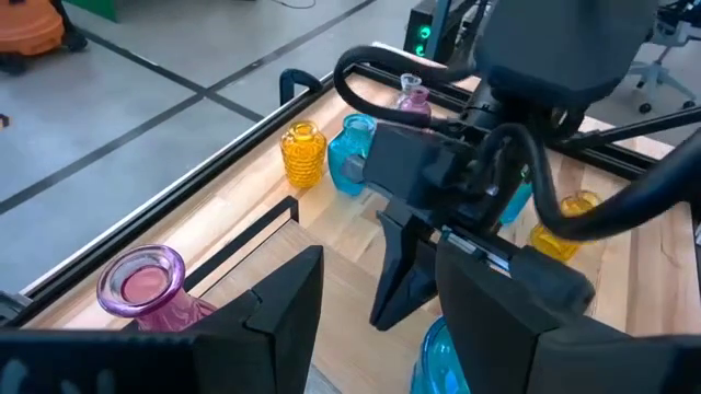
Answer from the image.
Your fingertips get to the pink vase at (142,294) if you move the hand 99 mm to the left, 33 mm down and 29 mm forward.
Measured along the approach axis, the fingertips are short of the small teal vase at (352,142) by 416 mm.
To be in line with the small teal vase at (352,142), the fingertips should slide 13 mm to the left.
